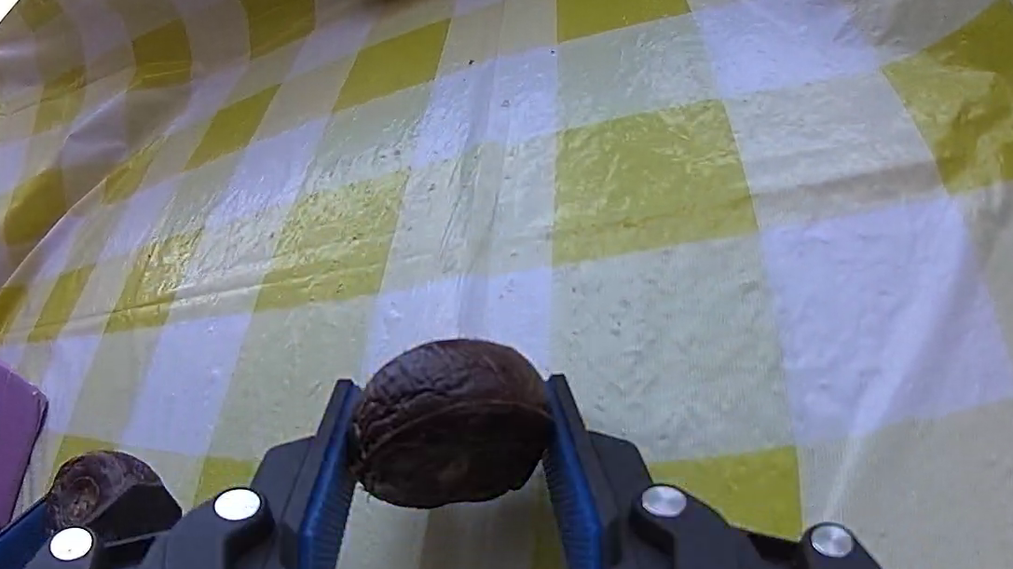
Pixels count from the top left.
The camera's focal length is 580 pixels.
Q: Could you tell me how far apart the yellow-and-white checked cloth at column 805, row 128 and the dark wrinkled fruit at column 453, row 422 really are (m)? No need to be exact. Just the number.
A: 0.13
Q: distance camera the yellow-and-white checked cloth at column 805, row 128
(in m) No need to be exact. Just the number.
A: 0.14
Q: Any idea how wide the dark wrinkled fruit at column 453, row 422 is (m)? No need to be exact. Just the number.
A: 0.04
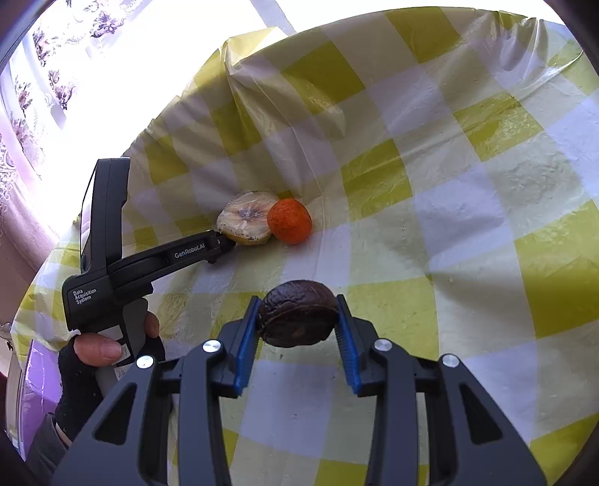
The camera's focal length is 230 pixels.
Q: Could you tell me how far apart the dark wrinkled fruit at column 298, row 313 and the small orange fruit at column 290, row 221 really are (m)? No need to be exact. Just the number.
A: 0.11
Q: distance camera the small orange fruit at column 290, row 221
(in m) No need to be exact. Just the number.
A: 0.19
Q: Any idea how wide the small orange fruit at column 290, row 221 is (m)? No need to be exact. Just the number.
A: 0.03
